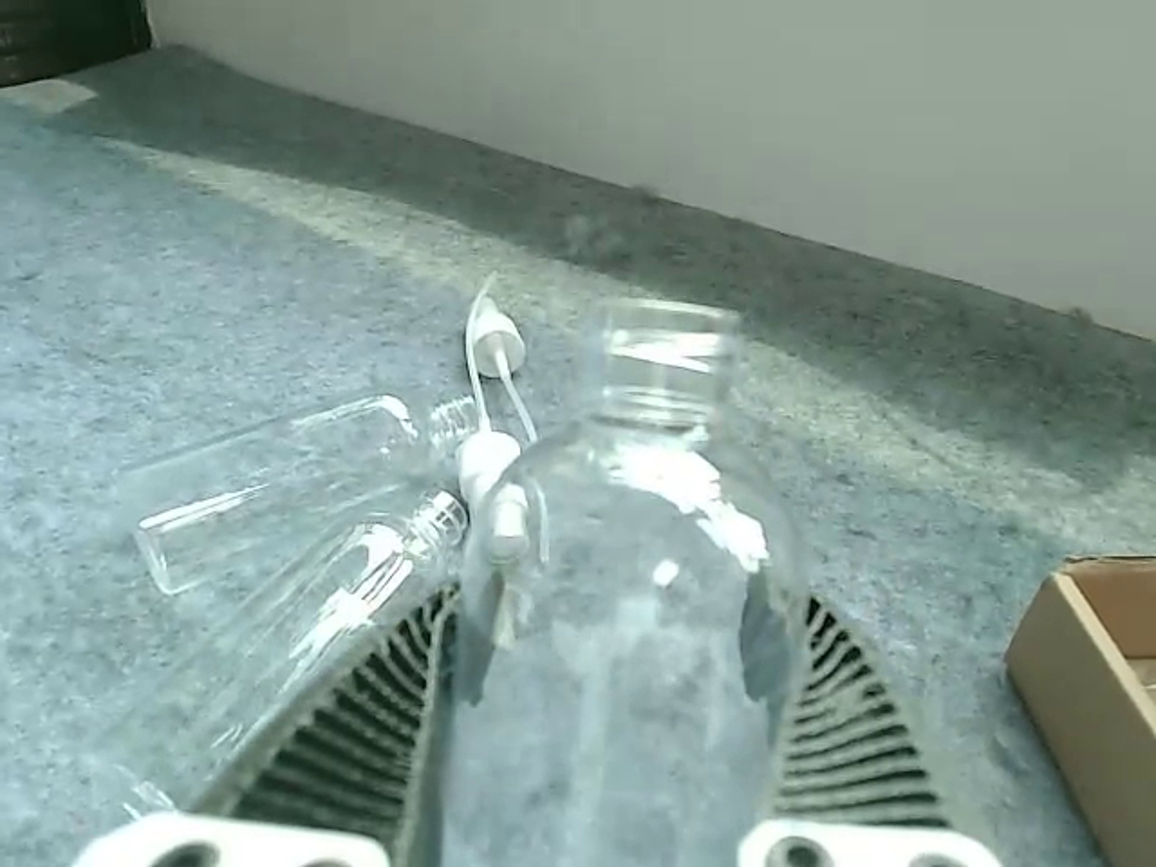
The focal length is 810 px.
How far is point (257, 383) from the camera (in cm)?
33.1
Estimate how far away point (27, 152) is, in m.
0.492
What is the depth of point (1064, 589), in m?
0.217
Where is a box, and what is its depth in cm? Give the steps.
Position in the image: (1102, 669)
Edges: (1080, 559), (1080, 811)
Apparent size = 811 - 559 = 252 px
Physical size: about 6.6 cm
Distance = focal length * physical size / apparent size = 810 * 6.6 / 252 = 21.2 cm
